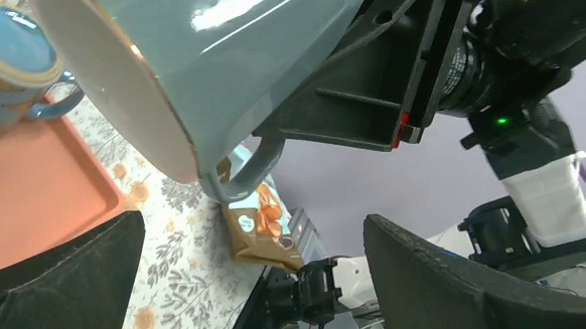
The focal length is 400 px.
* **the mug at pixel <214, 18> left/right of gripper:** Left
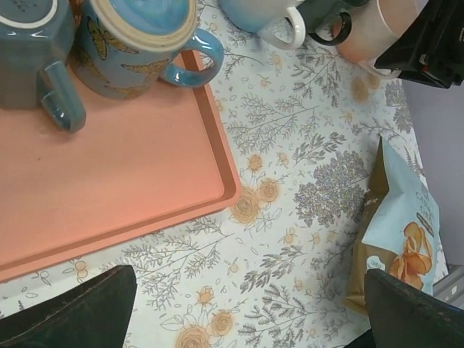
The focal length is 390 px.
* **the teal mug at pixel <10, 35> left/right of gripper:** Left
